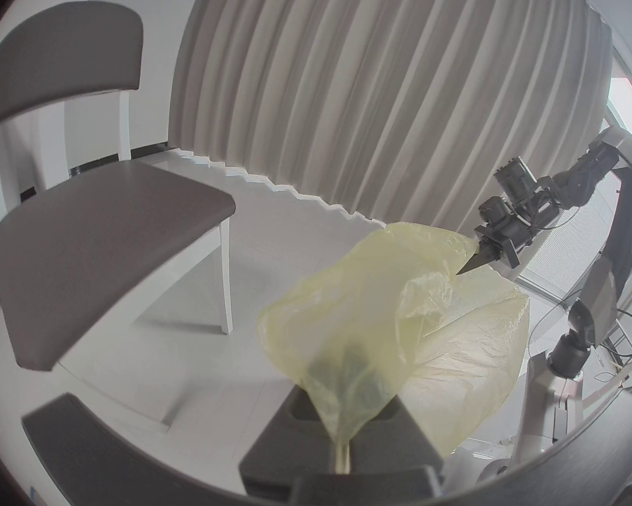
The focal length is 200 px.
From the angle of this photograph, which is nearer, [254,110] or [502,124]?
[502,124]

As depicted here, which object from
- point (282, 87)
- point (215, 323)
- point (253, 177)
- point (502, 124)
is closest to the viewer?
point (215, 323)

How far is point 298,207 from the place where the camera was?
58.35 inches

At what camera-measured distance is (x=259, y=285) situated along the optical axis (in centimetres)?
82.0

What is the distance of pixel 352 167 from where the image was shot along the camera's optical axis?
4.168 ft

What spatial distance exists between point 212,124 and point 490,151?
2014 millimetres

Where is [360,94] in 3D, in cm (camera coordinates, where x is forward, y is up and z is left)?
(98.6, 96.7, -25.2)

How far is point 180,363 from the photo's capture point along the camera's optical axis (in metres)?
0.49

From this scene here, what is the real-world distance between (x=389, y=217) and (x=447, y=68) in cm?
109.7

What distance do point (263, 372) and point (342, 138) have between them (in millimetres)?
1303

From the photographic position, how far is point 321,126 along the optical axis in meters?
1.16

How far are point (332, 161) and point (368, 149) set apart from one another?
10.10 inches

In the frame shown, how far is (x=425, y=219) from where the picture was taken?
1.28 meters

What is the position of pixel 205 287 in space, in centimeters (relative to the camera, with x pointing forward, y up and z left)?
(73.2, -13.6, 43.2)

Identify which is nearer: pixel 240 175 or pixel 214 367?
pixel 214 367

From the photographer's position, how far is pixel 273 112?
48.19 inches

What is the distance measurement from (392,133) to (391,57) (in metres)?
0.49

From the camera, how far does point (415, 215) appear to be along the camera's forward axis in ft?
4.33

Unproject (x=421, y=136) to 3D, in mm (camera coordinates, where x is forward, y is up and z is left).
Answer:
(1051, 749, -670)

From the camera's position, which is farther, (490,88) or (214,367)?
(490,88)

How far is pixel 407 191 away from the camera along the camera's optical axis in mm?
1239

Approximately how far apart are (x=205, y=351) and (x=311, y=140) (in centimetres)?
127.8

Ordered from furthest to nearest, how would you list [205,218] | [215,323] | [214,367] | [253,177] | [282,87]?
[253,177]
[282,87]
[215,323]
[214,367]
[205,218]
